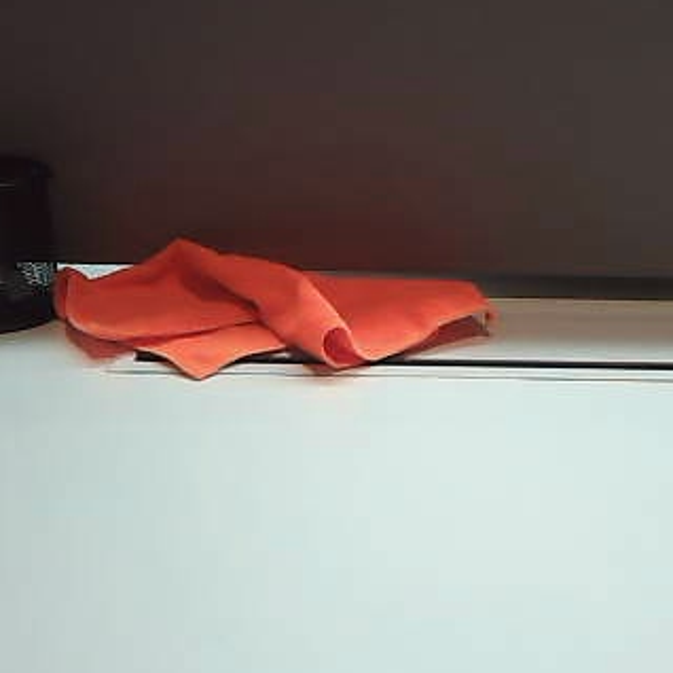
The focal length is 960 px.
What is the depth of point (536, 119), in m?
0.677
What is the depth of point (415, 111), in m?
0.672
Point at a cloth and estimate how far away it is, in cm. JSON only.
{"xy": [199, 307], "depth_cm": 66.4}
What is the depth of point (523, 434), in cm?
54.0
